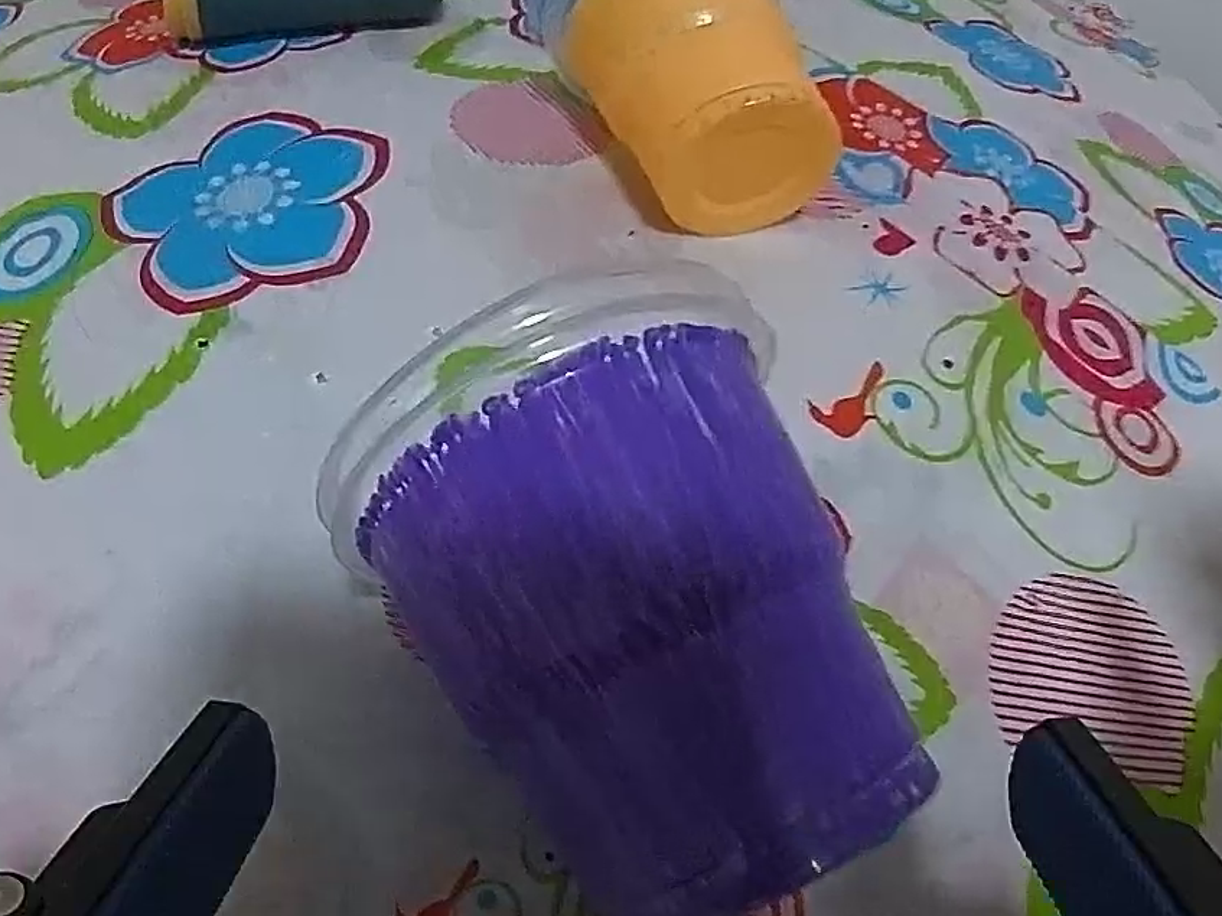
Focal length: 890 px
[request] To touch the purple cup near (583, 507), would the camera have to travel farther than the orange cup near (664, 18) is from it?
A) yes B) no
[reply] B
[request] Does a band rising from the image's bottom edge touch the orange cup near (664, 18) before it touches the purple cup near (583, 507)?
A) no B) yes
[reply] A
